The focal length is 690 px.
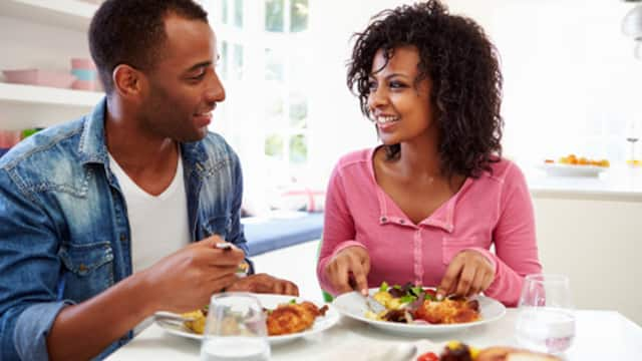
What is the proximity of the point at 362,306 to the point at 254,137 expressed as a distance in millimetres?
3678

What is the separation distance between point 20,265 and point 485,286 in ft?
2.97

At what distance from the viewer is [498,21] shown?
5.61 meters

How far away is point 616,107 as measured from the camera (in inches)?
224

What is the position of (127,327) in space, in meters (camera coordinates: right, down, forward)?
(-0.34, 0.26, 1.21)

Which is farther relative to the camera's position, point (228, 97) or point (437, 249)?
point (228, 97)

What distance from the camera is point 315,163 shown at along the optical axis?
539 cm

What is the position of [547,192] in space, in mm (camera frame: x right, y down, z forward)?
(1095, 56, 3322)

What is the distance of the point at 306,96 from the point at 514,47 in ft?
5.89

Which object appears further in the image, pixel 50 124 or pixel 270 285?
pixel 50 124

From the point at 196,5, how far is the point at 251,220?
2650 mm

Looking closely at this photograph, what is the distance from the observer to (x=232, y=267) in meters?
1.20

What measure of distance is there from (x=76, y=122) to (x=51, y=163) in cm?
17

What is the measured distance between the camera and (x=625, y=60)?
5.59 meters

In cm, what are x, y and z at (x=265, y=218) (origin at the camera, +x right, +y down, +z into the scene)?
(-35, 24, 436)

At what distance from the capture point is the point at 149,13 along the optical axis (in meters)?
1.61

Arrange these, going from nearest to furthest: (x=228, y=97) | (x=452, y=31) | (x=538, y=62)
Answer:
1. (x=452, y=31)
2. (x=228, y=97)
3. (x=538, y=62)

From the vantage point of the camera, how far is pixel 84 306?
1.21m

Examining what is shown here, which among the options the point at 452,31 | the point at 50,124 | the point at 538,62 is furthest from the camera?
the point at 538,62

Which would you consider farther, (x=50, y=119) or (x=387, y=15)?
(x=50, y=119)

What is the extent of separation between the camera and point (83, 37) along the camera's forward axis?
3.18 m

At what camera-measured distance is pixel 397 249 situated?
1.69 m

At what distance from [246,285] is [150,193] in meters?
0.36
